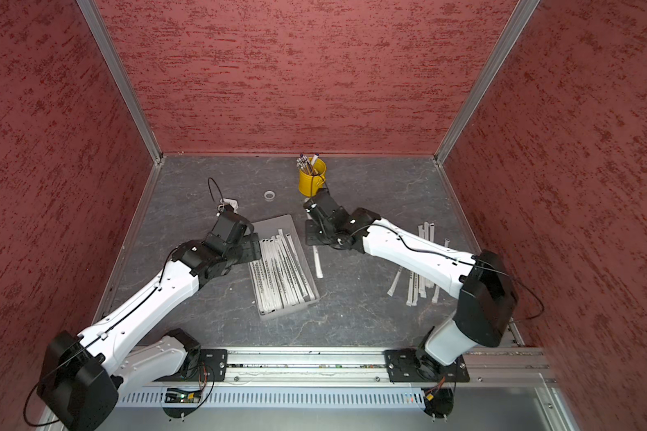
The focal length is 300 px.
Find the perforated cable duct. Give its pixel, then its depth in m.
(149, 400), 0.714 m
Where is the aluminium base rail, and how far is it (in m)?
(490, 365), 0.773 m
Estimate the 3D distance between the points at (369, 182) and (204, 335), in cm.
77.0
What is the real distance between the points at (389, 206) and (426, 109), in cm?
38.6
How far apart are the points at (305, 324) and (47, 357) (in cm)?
58.4
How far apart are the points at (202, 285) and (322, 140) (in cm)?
80.7
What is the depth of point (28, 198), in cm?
64.4
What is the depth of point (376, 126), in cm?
116.3
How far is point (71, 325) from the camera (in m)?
0.778
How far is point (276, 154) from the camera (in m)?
1.259
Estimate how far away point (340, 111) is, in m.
1.098
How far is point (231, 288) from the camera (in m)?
0.882
